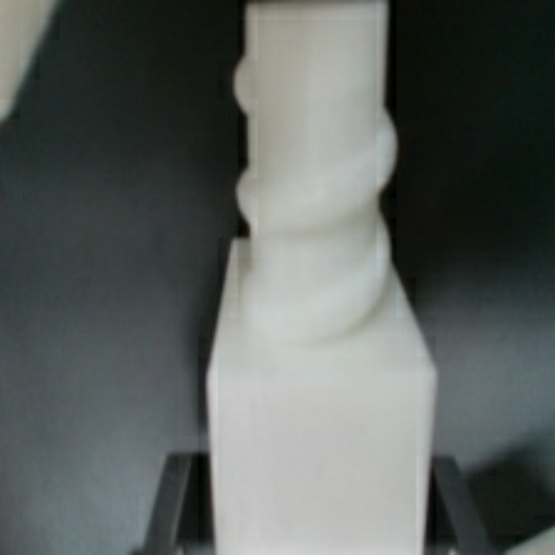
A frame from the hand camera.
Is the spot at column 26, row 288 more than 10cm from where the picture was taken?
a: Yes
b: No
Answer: b
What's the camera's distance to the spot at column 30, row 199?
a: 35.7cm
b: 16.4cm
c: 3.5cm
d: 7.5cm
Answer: d
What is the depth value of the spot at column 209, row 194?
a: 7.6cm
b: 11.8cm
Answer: a
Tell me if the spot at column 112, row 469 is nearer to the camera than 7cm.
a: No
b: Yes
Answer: a
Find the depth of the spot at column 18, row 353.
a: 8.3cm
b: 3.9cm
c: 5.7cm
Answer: a
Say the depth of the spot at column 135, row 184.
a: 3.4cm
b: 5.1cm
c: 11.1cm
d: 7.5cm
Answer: d
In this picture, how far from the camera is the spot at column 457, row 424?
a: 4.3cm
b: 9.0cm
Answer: b
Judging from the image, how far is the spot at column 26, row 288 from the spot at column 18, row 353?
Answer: 0.9cm
